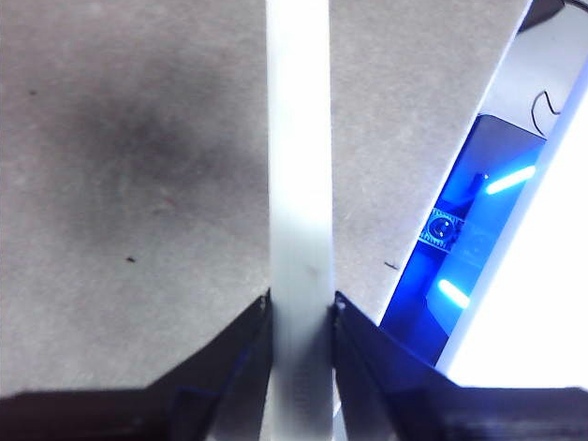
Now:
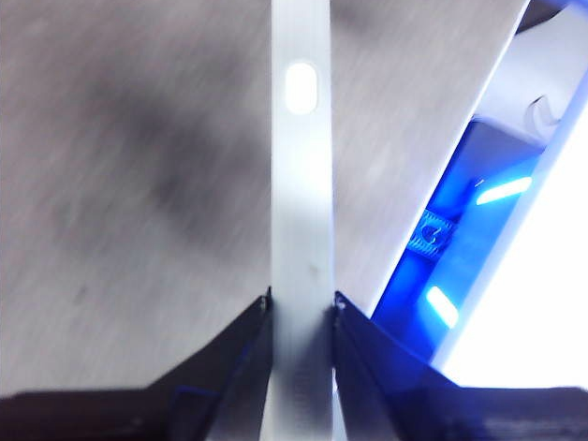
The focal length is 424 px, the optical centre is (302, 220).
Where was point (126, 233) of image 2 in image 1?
[170, 199]
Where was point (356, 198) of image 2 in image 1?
[386, 161]
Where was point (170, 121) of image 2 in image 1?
[210, 93]
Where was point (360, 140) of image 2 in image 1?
[389, 106]
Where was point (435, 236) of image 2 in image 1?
[443, 231]
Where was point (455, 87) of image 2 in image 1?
[476, 54]
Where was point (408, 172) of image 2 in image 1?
[435, 135]
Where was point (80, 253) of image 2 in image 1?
[126, 219]
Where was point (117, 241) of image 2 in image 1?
[161, 207]
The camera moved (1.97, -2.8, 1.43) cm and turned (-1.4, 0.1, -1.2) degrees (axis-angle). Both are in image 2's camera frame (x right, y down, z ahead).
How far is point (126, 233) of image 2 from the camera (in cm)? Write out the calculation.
Same point in image 1: (170, 199)
Lens distortion: small
Corrected for the turn = (170, 199) rotated by (1.4, -0.1, 1.2) degrees = (170, 186)
Parallax in y = 186 − 233 = -47 px
Pixels from centre = 186 − 220 = -34 px
Depth = (focal length × move down − pixels from centre × move ahead) ÷ parallax = (424 × (-2.8) − (-34) × 1.43) ÷ (-47) = (-1187.2 − (-48.62)) ÷ (-47) = -1138.58 ÷ (-47) = 24.2 cm
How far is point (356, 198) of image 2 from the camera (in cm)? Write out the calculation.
Same point in image 1: (386, 161)
Lens distortion: small
Corrected for the turn = (386, 161) rotated by (1.4, -0.1, 1.2) degrees = (387, 152)
Parallax in y = 152 − 198 = -46 px
Pixels from centre = 152 − 220 = -68 px
Depth = (focal length × move down − pixels from centre × move ahead) ÷ parallax = (424 × (-2.8) − (-68) × 1.43) ÷ (-46) = (-1187.2 − (-97.24)) ÷ (-46) = -1089.96 ÷ (-46) = 23.7 cm
